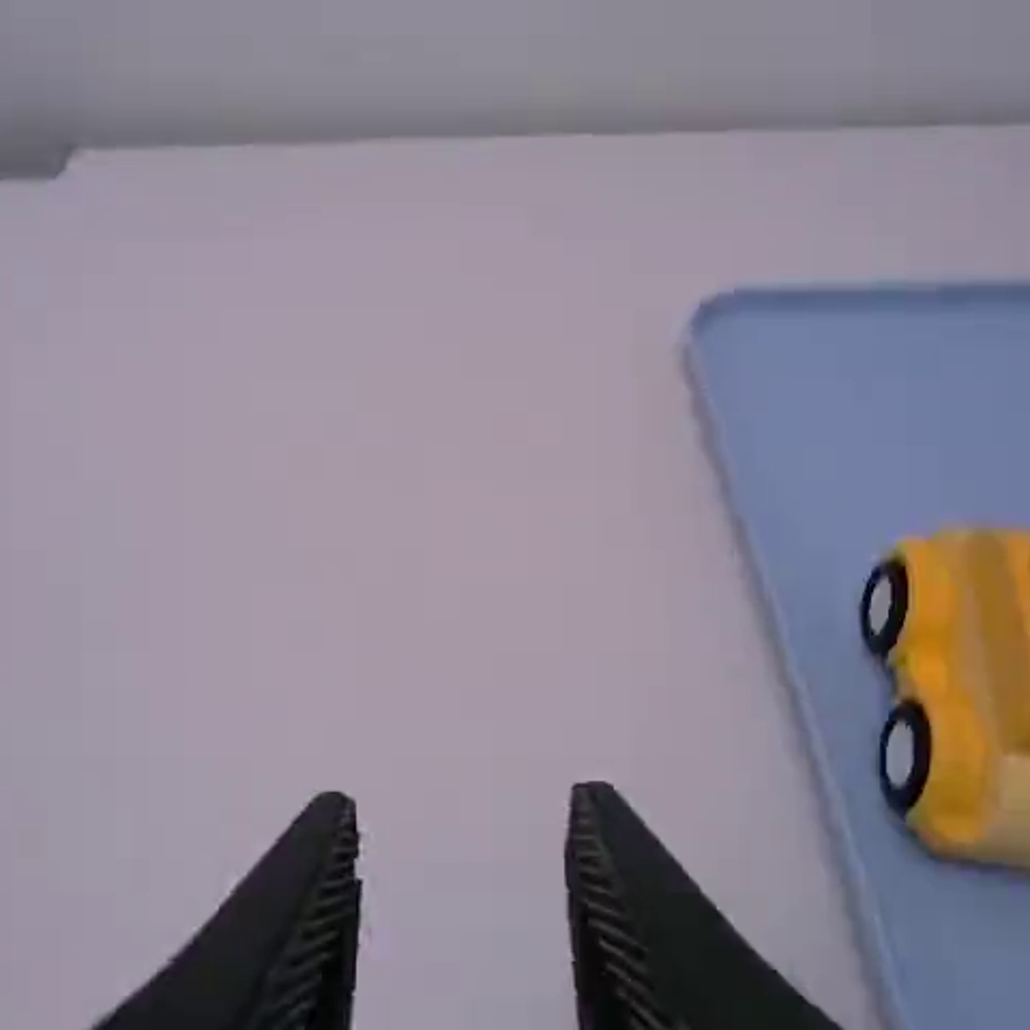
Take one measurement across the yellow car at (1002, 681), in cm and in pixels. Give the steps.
Actual size ≈ 8.5 cm
Edges: (1002, 528), (1002, 863)
Size in pixels = 863 - 528 = 335 px
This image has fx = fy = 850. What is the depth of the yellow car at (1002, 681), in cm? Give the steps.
Distance from the camera = focal length × actual size / size in pixels = 850 × 8.5 / 335 = 21.6 cm
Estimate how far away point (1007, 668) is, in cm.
20.7
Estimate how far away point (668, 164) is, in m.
0.46
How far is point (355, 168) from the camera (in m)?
0.47
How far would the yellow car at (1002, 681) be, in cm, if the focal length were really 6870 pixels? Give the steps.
Distance from the camera = focal length × actual size / size in pixels = 6870 × 8.5 / 335 = 174.3 cm
